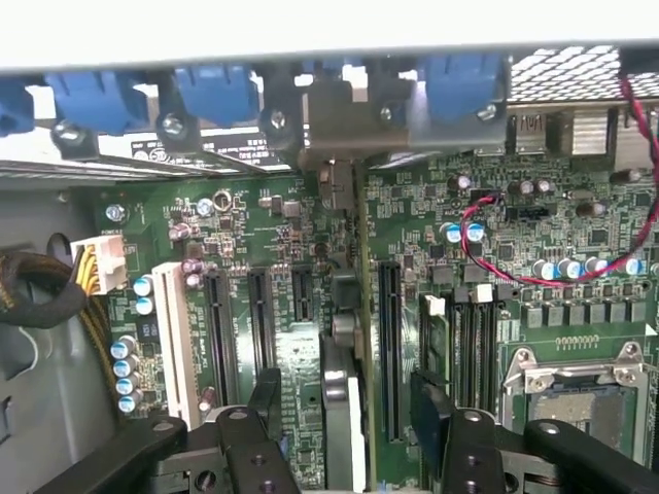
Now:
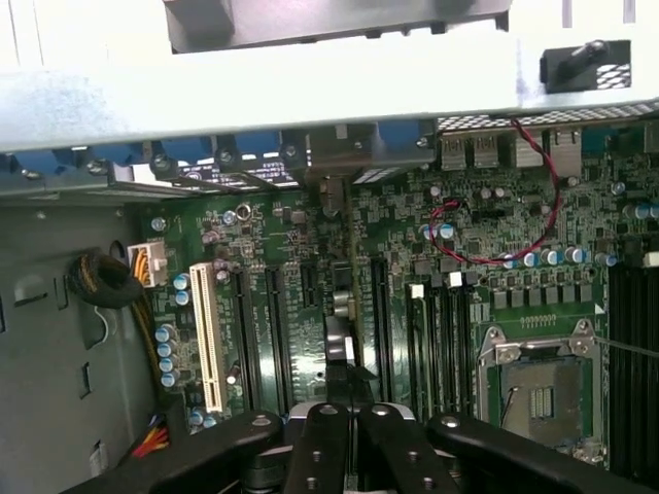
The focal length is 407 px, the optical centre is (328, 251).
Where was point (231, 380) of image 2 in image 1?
[204, 405]
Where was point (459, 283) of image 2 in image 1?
[489, 299]
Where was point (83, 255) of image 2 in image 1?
[1, 257]
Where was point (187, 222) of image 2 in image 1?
[152, 212]
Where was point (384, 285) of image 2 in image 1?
[395, 296]
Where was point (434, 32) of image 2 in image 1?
out of view
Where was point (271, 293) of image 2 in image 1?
[255, 303]
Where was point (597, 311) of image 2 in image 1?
[648, 332]
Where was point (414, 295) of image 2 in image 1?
[433, 312]
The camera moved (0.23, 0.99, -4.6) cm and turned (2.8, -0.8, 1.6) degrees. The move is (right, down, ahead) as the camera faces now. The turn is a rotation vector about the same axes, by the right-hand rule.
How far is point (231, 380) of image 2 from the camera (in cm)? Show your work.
In image 1: (204, 405)
Lens distortion: small
With the camera's turn undone = (204, 405) rotated by (-2.8, 0.8, -1.6) degrees = (212, 431)
Shift in y = 431 − 380 = 51 px
Pixels from centre = 431 − 251 = 180 px
Depth = (focal length × move down − pixels from centre × move ahead) ÷ shift = (407 × 0.99 − 180 × (-4.6)) ÷ 51 = (402.93 − (-828)) ÷ 51 = 1230.93 ÷ 51 = 24.1 cm
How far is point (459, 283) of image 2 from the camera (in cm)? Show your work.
In image 1: (489, 299)
Lens distortion: small
With the camera's turn undone = (489, 299) rotated by (-2.8, 0.8, -1.6) degrees = (498, 315)
Shift in x = 498 − 459 = 39 px
Pixels from centre = 498 − 328 = 170 px
Depth = (focal length × move right − pixels from centre × move ahead) ÷ shift = (407 × 0.23 − 170 × (-4.6)) ÷ 39 = (93.61 − (-782)) ÷ 39 = 875.61 ÷ 39 = 22.5 cm
